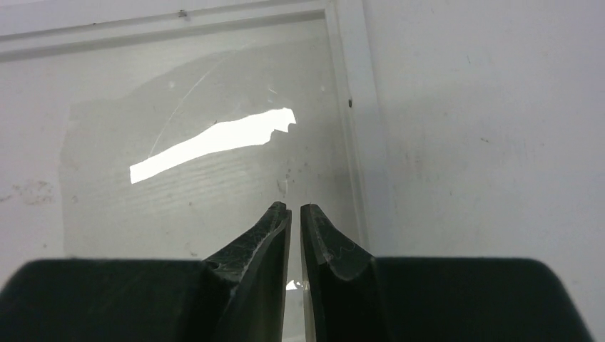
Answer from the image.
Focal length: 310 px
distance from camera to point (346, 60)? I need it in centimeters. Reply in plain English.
From the lens, point (346, 60) is about 21.5 cm away.
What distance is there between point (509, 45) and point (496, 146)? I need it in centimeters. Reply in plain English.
distance from point (509, 45) to point (496, 146) is roughly 7.7 cm
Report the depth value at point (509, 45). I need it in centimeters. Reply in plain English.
The photo places point (509, 45) at a depth of 23.2 cm.
